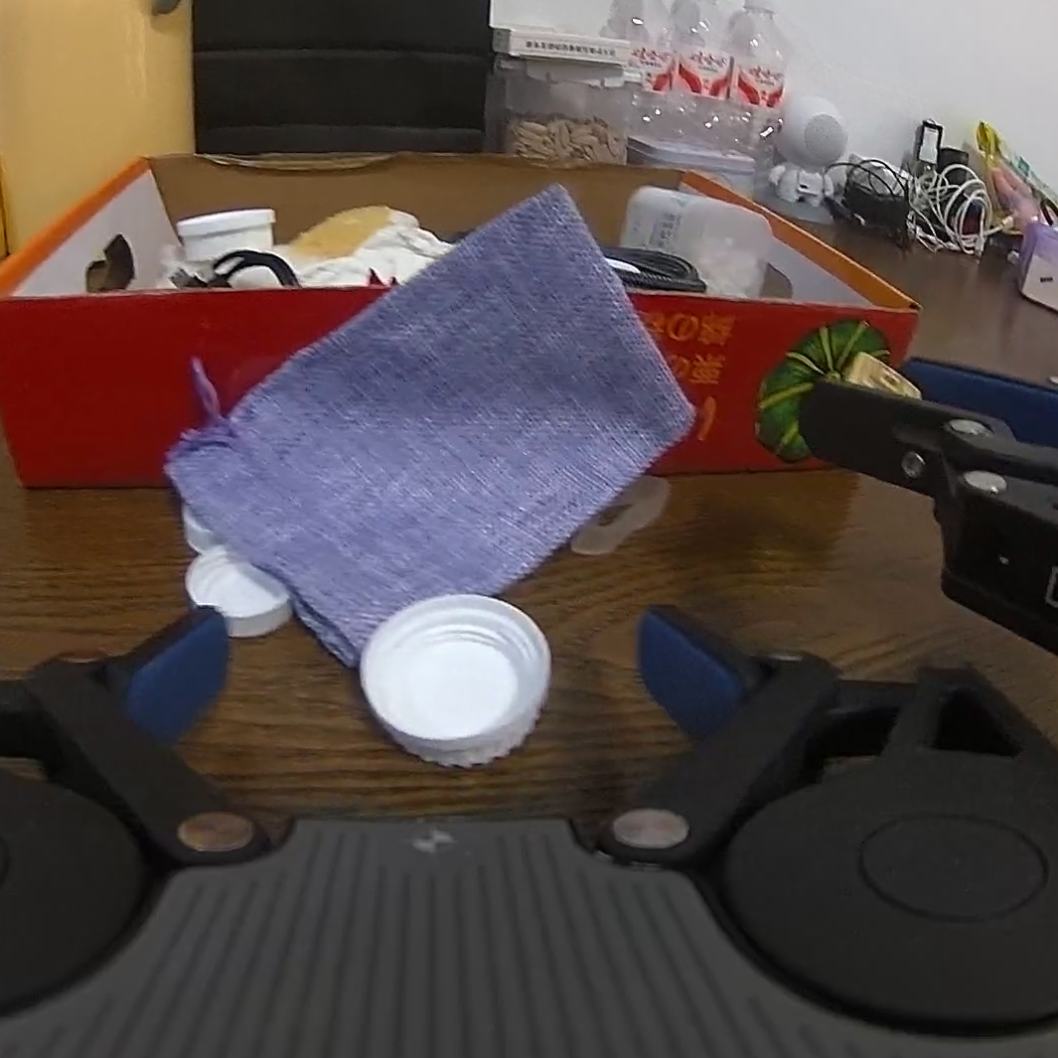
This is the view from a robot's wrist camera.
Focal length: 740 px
1. Between the cardboard box at (89, 376) and the white round lid at (238, 219), which is at greater depth?
[1] the white round lid
[2] the cardboard box
1
2. Guess the length of the purple drawstring pouch.
[1] 13.3 cm
[2] 6.8 cm
[3] 3.4 cm
[4] 1.8 cm
1
3. Let's figure out how wide the purple drawstring pouch is.
[1] 8.5 cm
[2] 16.7 cm
1
4. Say the depth of the purple drawstring pouch.
[1] 22.3 cm
[2] 35.0 cm
1
